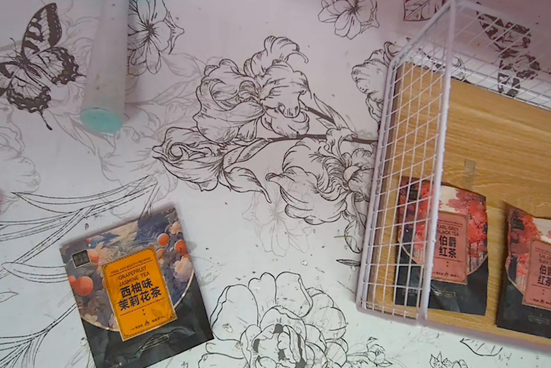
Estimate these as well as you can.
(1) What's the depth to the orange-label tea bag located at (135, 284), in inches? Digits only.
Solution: 10
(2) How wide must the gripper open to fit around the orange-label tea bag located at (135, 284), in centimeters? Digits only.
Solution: 4
